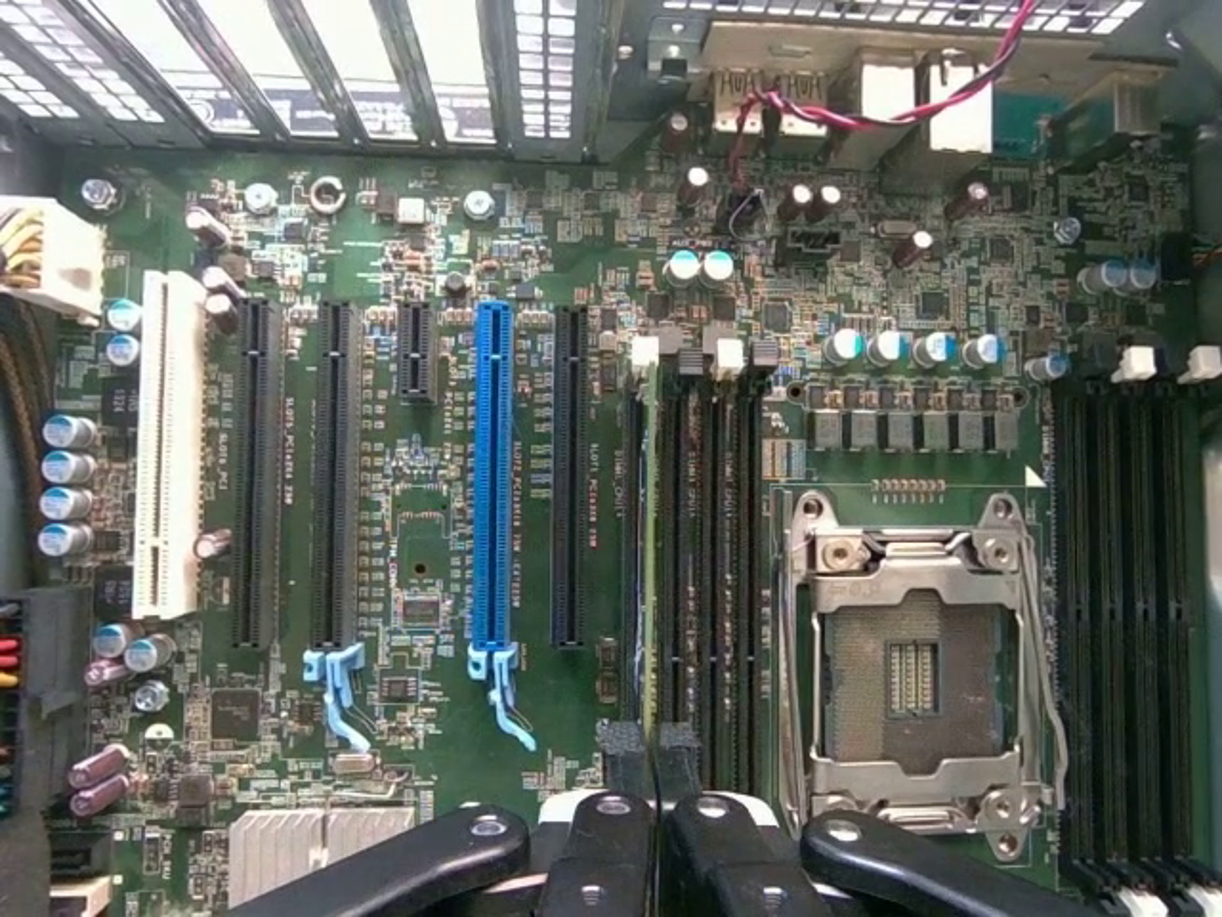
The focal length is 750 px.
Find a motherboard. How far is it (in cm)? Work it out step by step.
Pixel: (482, 459)
Edges: (60, 535), (1105, 510)
Apparent span = sqrt((1105 - 60)^2 + (535 - 510)^2) = 1045 px
Physical span ≈ 28.5 cm
Depth = focal length * physical span / apparent span = 750 * 28.5 / 1045 = 20.5 cm
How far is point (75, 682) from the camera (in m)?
0.183
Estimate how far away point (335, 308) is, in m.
0.196
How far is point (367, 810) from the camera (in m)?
0.194
